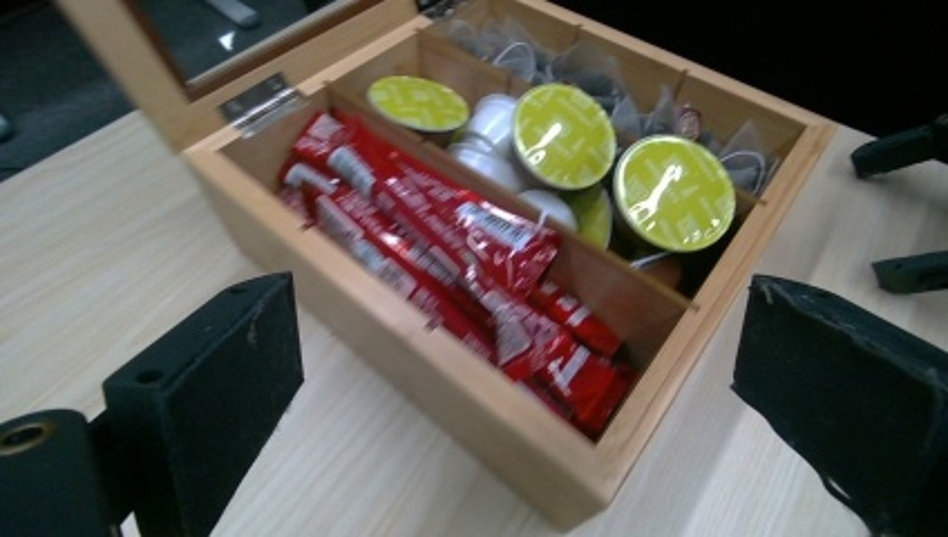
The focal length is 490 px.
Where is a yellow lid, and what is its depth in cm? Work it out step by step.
Position in the image: (674, 189)
Endpoints: (615, 194), (734, 194)
Size in pixels = 734 - 615 = 119 px
Physical size ≈ 5.3 cm
Distance from the camera = focal length · physical size / size in pixels = 490 · 5.3 / 119 = 21.8 cm
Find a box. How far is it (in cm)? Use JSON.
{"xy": [361, 41], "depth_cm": 27.4}
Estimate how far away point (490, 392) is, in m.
0.16
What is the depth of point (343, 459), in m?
0.22
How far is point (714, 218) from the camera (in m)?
0.20
